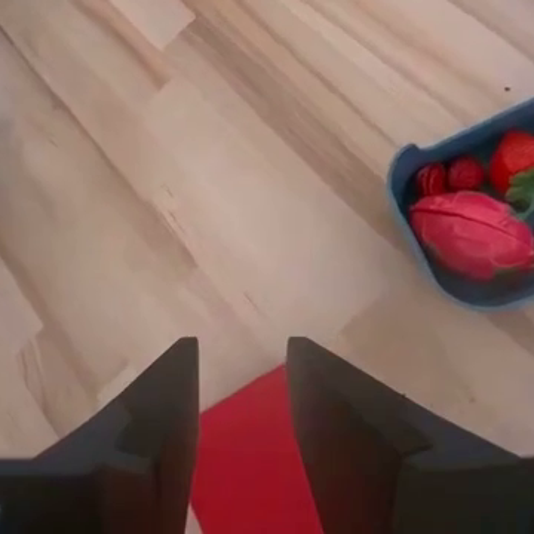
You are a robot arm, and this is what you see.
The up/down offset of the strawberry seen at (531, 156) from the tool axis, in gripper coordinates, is 0.02 meters up.
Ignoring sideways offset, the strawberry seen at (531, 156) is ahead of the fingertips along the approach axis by 0.18 meters.
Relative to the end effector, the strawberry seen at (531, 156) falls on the right.
